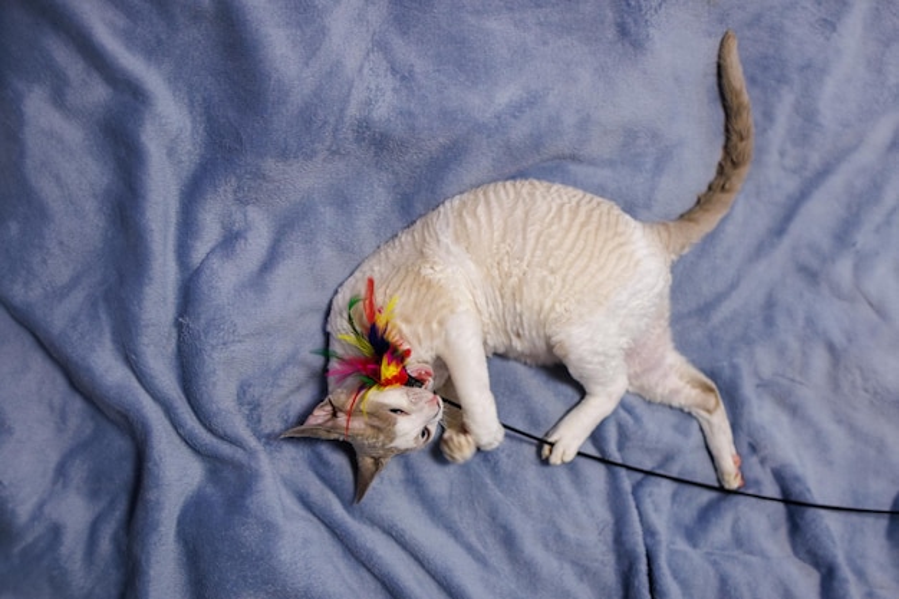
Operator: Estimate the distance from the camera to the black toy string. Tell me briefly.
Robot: The black toy string sits about 106.8 cm away.
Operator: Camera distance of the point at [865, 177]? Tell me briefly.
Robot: About 109.0 cm.
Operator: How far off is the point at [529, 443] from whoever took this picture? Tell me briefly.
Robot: Close to 108.8 cm.
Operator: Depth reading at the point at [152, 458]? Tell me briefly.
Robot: It's 102.3 cm away.
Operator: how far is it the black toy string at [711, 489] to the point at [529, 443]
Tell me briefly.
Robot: Around 18.5 cm.
